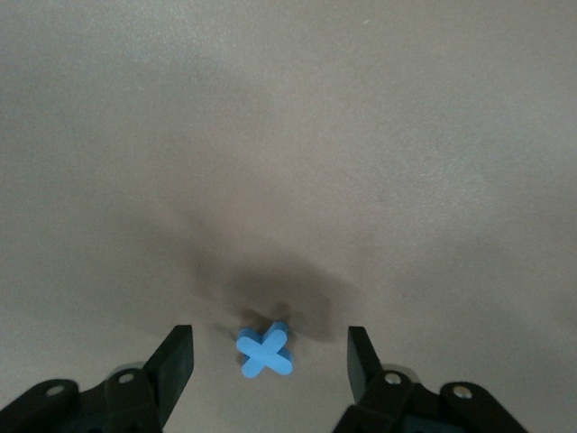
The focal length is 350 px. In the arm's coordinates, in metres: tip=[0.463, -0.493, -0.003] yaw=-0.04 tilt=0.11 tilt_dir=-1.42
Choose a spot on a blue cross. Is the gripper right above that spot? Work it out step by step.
Blue cross: pixel (265, 351)
Where the gripper would land: (269, 352)
Offset right in the picture ≈ -0.001 m
Offset up in the picture ≈ 0.006 m
Picture right, in the arm's axes = (cos(yaw), sin(yaw)) = (cos(-0.04), sin(-0.04)) = (0.999, -0.040)
Picture up, in the arm's axes = (-sin(yaw), cos(yaw)) = (0.040, 0.999)
Move = offset right * picture right + offset up * picture up = -0.001 * (0.999, -0.040) + 0.006 * (0.040, 0.999) = (-0.001, 0.006) m
Goal = tip + move = (0.463, -0.493) + (-0.001, 0.006) = (0.462, -0.487) m
Distance to move = sqrt((-0.001)^2 + 0.006^2) = 0.006 m
Lined up (within 0.02 m)? 0.006 < 0.02, so yes
